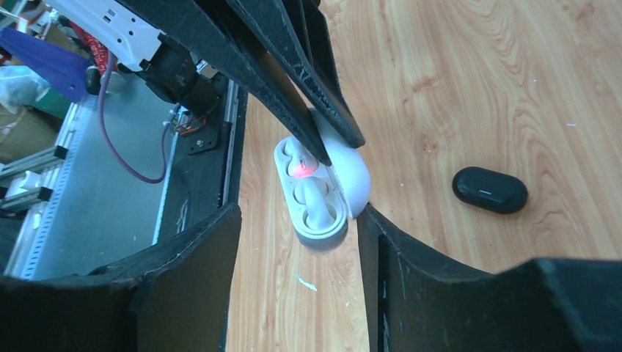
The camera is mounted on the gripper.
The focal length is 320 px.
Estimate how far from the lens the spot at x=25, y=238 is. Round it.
Approximately 71 cm

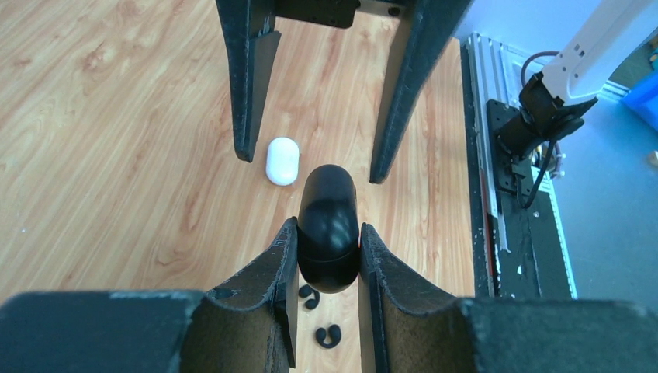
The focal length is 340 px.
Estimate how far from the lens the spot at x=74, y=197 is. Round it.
Approximately 35 cm

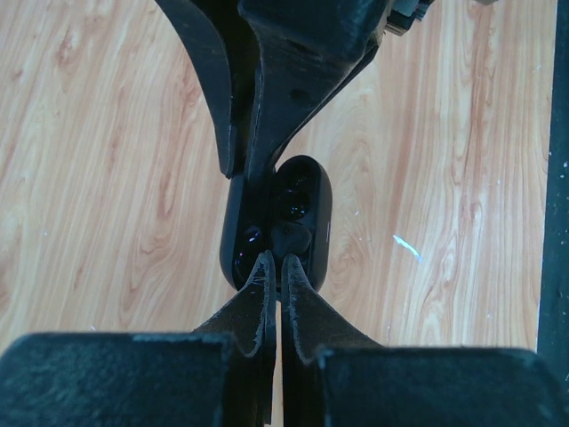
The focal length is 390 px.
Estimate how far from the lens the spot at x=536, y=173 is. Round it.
Approximately 34 cm

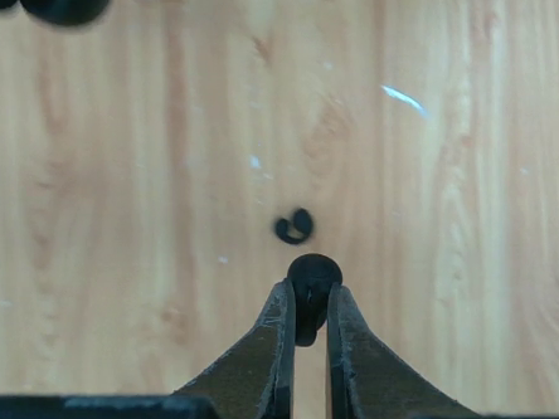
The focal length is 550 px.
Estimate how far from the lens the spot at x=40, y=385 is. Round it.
Approximately 41 cm

